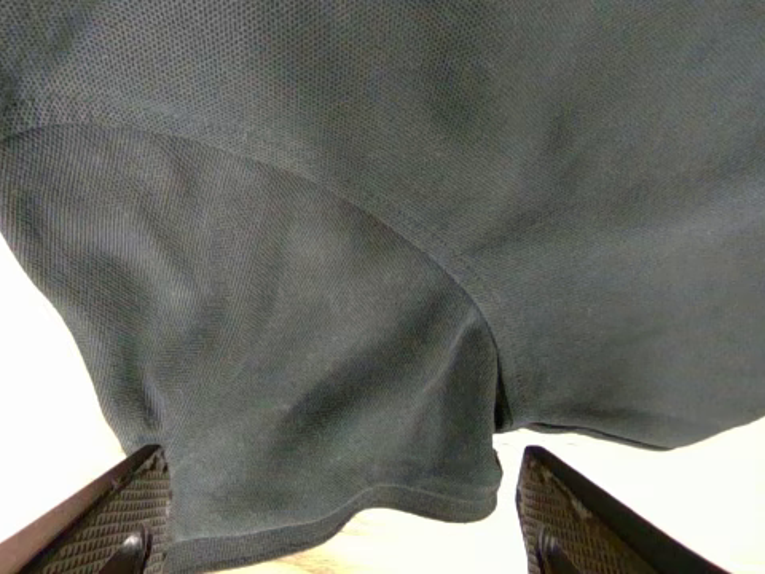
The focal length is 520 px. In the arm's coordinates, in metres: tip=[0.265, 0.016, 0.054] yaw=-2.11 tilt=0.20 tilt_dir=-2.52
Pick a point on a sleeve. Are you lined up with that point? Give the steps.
Sleeve: at (314, 319)
Where the gripper would land: (302, 286)
Gap right in the picture ~ 0.003 m
Gap up in the picture ~ -0.013 m
Picture right, in the arm's axes = (cos(yaw), sin(yaw)) = (cos(-2.11), sin(-2.11)) = (-0.513, -0.858)
Picture up, in the arm's axes = (-sin(yaw), cos(yaw)) = (0.858, -0.513)
Move = gap right * picture right + gap up * picture up = 0.003 * (-0.513, -0.858) + (-0.013) * (0.858, -0.513) = (-0.013, 0.004) m
Goal = tip + move = (0.265, 0.016) + (-0.013, 0.004) = (0.252, 0.020) m
Length of the move = sqrt((-0.013)**2 + 0.004**2) = 0.014 m
Lined up (within 0.02 m)? 0.014 < 0.02, so yes
